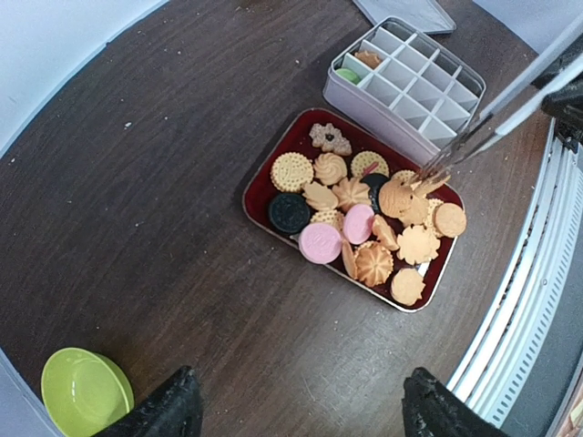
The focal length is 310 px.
<question>Given the gripper's current pointing direction, how far ahead of the fingertips is the cookies?</question>
<answer>239 millimetres.</answer>
<question>Given the gripper's current pointing direction, how far ahead of the fingertips is the dark red tray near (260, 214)?</question>
<answer>244 millimetres.</answer>
<question>Given the gripper's current pointing direction, how far ahead of the fingertips is the lime green bowl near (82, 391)?</question>
<answer>90 millimetres.</answer>
<question>Given the gripper's current pointing direction, how far ahead of the fingertips is the metal rail?</question>
<answer>241 millimetres.</answer>
<question>Given the gripper's current pointing direction, how far ahead of the fingertips is the grey compartment box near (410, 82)?</question>
<answer>352 millimetres.</answer>
